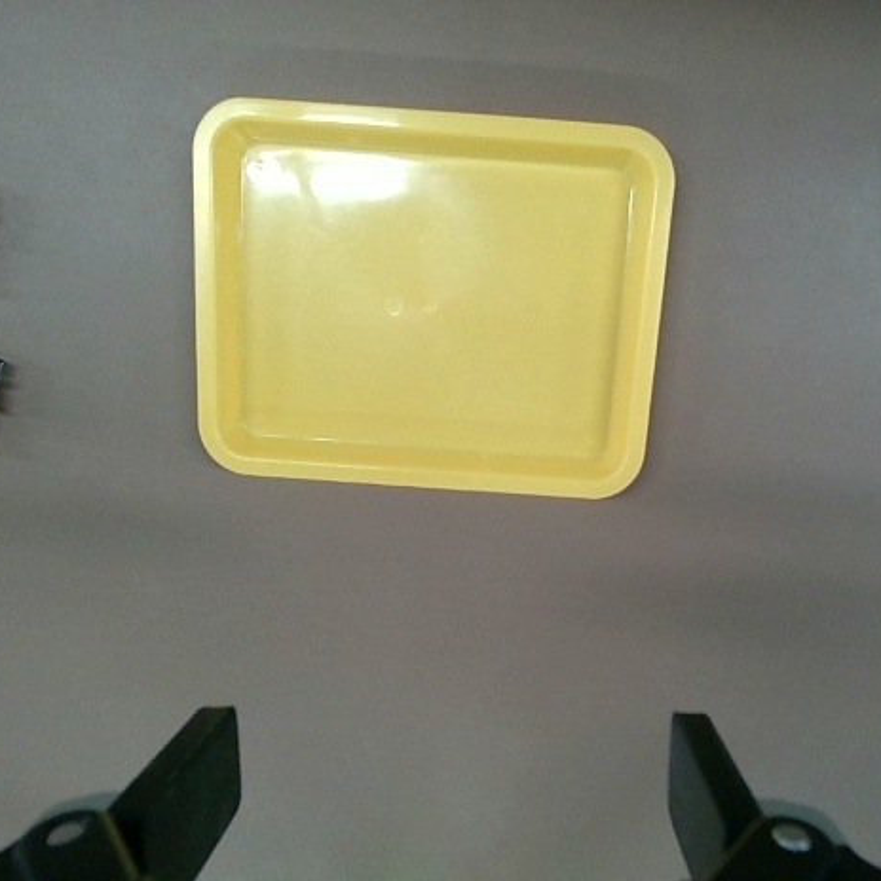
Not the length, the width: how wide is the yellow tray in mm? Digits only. 335
